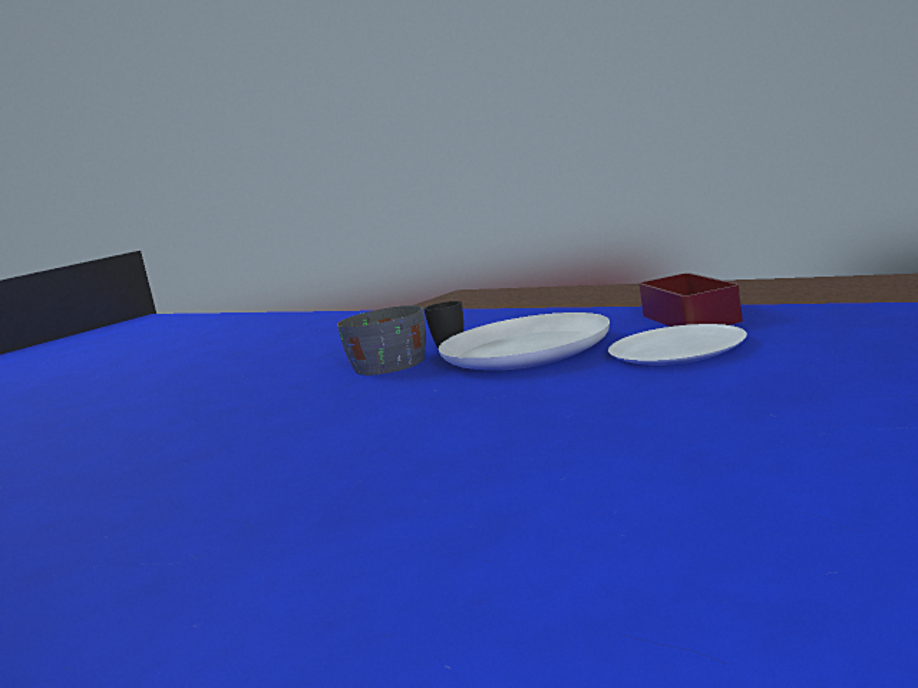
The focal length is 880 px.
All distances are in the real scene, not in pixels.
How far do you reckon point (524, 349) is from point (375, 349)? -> Approximately 17.3 cm
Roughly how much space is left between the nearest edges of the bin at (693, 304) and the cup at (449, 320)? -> Approximately 21.9 cm
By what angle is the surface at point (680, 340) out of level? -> Approximately 1 deg
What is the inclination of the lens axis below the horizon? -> Approximately 12 deg
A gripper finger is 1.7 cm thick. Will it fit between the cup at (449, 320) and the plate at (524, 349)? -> Nope
